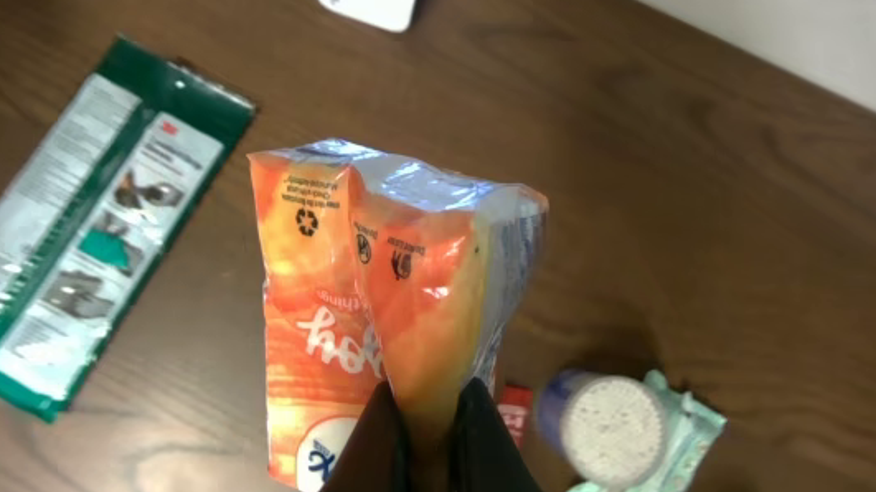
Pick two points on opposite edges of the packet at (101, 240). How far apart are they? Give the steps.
Real size ≈ 13.5 cm
Opposite edges: (11, 183), (150, 272)
Size in pixels = √((150 - 11)² + (272 - 183)²) = 165 px
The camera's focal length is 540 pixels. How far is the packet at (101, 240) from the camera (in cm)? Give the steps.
Distance from the camera = focal length × real size / size in pixels = 540 × 13.5 / 165 = 44.2 cm
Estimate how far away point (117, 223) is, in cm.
44.1
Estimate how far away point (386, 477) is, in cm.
6.3
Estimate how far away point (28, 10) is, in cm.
47.0
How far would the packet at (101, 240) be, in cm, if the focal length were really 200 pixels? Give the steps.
Distance from the camera = focal length × real size / size in pixels = 200 × 13.5 / 165 = 16.4 cm
